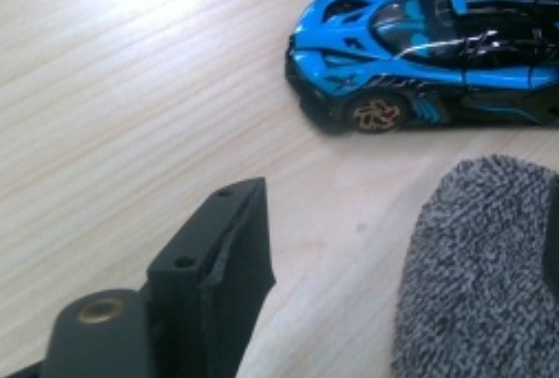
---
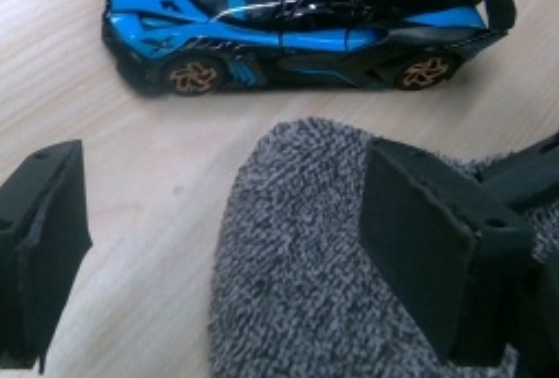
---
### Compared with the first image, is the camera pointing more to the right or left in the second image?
Right.

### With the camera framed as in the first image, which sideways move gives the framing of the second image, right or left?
Right.

